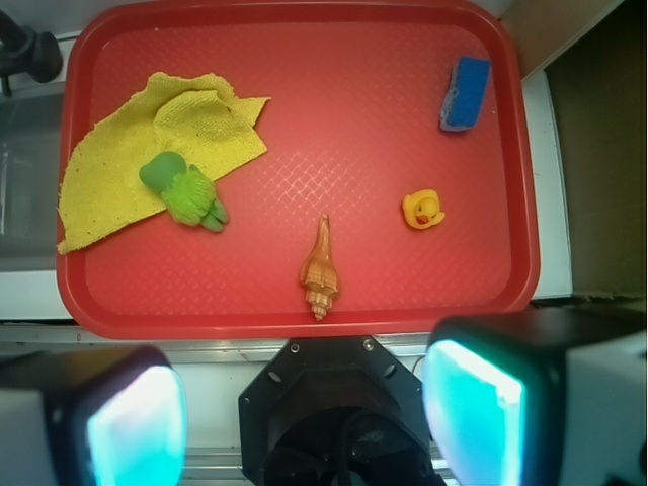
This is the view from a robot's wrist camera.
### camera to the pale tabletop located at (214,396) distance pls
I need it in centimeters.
It's about 28.0cm away.

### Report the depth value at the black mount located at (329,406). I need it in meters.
Approximately 0.203m.

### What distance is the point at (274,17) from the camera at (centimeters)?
29.7cm from the camera.

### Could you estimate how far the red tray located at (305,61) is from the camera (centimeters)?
29.8cm, roughly.

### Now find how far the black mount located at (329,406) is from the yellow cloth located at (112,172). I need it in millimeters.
Roughly 255mm.

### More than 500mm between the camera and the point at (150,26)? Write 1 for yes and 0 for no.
0

